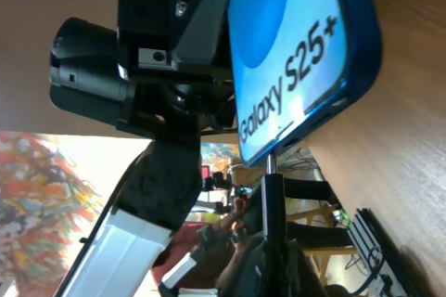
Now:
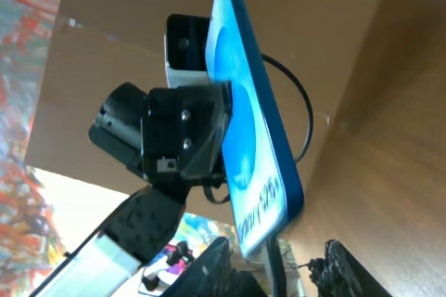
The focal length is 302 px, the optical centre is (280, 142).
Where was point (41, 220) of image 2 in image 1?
[55, 169]
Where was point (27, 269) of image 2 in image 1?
[63, 212]
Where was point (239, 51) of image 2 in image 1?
out of view
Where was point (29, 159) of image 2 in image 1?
[0, 124]
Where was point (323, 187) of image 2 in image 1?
hidden
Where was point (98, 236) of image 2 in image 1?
moved
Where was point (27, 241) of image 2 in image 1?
[51, 190]
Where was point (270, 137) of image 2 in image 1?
moved
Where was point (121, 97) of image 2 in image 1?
moved
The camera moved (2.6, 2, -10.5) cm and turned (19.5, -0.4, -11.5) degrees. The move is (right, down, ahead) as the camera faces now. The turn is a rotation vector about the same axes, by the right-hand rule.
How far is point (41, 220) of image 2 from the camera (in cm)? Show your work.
Same point in image 1: (55, 169)
Lens distortion: small
With the camera's turn undone = (55, 169) rotated by (-19.5, 0.4, 11.5) degrees = (32, 228)
Disparity in x = 32 − 41 = -9 px, too small to triangulate
Estimated depth ≈ 207.1 cm
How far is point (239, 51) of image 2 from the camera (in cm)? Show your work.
Same point in image 1: out of view, so can't triangulate
Estimated depth ≈ 14.7 cm
